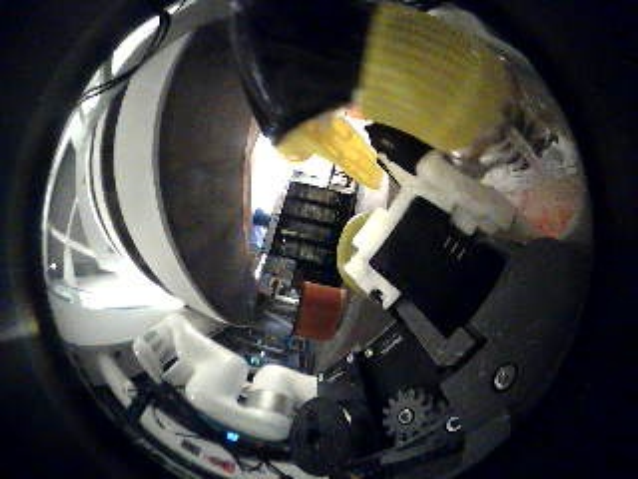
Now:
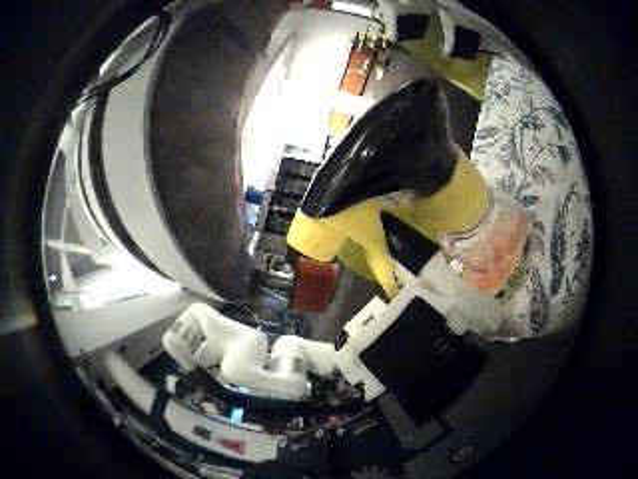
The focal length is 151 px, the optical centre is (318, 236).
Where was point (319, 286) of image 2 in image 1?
[326, 311]
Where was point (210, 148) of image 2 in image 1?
[219, 167]
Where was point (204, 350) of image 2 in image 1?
[177, 368]
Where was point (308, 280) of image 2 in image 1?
[313, 305]
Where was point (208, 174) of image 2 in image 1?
[216, 193]
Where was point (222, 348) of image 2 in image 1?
[191, 368]
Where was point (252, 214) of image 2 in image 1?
[259, 237]
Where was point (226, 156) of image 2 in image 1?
[235, 177]
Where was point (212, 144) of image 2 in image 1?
[221, 164]
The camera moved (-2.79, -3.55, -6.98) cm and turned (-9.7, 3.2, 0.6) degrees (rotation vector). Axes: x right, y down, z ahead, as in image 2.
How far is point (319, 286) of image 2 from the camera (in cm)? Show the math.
Same point in image 1: (326, 311)
Lens distortion: small
Corrected for the turn = (326, 311) rotated by (9.7, -3.2, -0.6) degrees = (318, 281)
Parallax in y = 281 − 286 = -5 px, too small to triangulate
Estimated depth ≈ 296.0 cm
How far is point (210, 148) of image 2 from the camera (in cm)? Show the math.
Same point in image 1: (219, 167)
Lens distortion: too large to triangulate
Estimated depth ≈ 159.5 cm
